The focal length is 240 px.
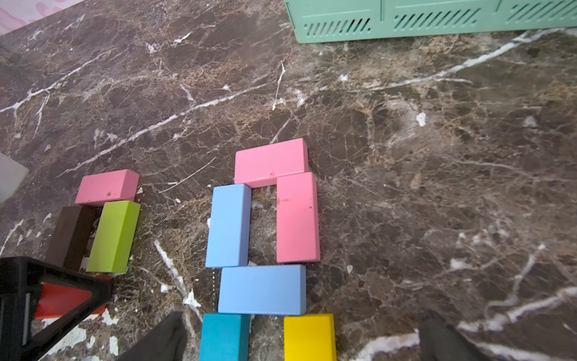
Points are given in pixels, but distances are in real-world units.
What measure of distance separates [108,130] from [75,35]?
0.242 m

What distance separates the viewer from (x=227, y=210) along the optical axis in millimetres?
198

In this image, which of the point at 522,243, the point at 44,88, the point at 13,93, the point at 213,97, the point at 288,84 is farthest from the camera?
the point at 13,93

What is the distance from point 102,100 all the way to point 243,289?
31.6 cm

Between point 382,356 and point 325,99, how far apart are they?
186 mm

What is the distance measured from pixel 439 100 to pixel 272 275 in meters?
0.177

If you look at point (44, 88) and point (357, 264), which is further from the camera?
point (44, 88)

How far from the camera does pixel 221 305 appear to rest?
0.172 metres

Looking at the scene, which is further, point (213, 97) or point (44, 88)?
point (44, 88)

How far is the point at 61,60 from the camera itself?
0.412 meters

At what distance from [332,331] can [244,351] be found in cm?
6.3

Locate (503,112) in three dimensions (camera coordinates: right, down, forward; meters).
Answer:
(0.154, -0.045, 0.168)

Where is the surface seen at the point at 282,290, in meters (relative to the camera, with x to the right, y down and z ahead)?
(-0.004, 0.069, 0.162)

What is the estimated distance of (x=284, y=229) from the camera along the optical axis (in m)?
0.177

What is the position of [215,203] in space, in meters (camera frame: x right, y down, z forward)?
(-0.059, 0.018, 0.204)

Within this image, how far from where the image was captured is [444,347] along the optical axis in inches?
2.91

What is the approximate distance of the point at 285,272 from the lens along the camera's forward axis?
0.543ft

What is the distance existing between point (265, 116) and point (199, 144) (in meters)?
0.074

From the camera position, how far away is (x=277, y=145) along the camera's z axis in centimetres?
20.3

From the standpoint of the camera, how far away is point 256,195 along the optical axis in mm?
211

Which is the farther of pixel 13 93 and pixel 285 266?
pixel 13 93

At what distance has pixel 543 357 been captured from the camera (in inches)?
4.75

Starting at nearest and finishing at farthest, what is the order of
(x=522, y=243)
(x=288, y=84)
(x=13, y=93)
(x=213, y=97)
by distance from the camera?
1. (x=522, y=243)
2. (x=288, y=84)
3. (x=213, y=97)
4. (x=13, y=93)
